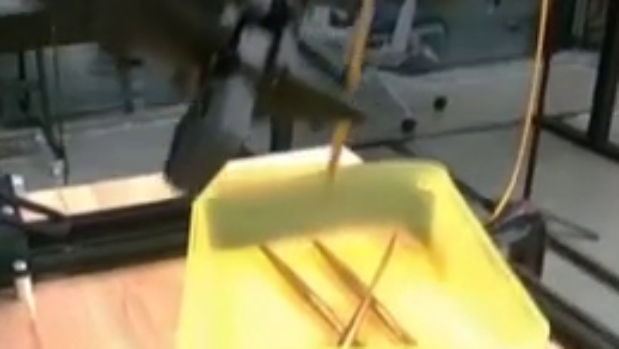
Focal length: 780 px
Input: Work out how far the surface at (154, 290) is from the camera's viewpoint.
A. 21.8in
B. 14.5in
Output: A
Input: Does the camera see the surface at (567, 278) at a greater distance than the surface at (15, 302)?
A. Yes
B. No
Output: A
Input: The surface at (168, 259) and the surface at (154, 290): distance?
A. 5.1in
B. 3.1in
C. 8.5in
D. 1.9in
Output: D
